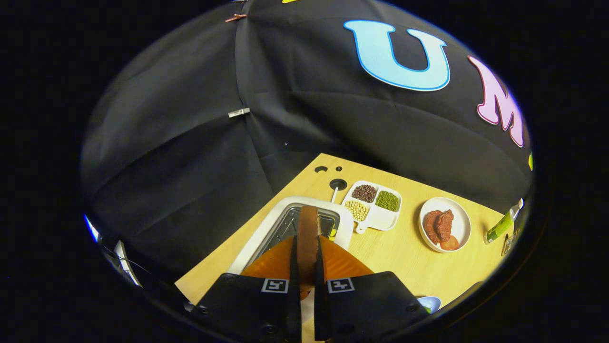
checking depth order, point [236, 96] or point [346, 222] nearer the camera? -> It looks like point [346, 222] is nearer.
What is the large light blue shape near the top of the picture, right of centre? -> A letter U
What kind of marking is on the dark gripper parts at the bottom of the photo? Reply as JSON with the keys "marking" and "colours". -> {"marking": "square black-and-white tags", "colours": ["black", "white"]}
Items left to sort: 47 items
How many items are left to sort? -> There are 47 items left to sort.
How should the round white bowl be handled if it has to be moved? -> Keep the bowl level and grip it firmly by the rim so the food inside doesn't slide out.
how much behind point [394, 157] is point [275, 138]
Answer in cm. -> Depth difference is 24.5 centimetres.
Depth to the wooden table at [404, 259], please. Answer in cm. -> 24.7 centimetres from the camera.
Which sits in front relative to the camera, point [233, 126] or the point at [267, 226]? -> The point at [267, 226], by the look of it.
